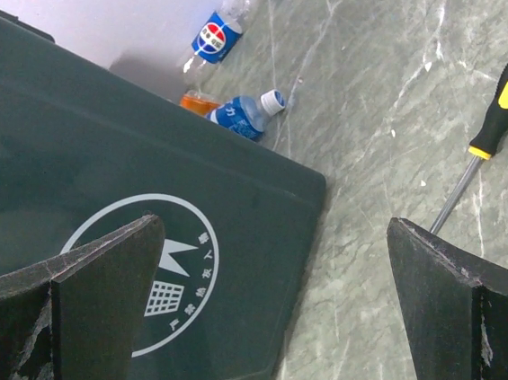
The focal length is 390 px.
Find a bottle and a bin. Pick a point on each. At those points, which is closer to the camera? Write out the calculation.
Bottle: pixel (228, 21), depth ~ 67.0 cm
Bin: pixel (49, 153), depth ~ 24.3 cm
Compare the depths: 24.3 < 67.0
Answer: bin
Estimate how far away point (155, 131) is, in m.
0.292
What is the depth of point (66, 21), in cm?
66.4
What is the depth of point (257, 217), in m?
0.368
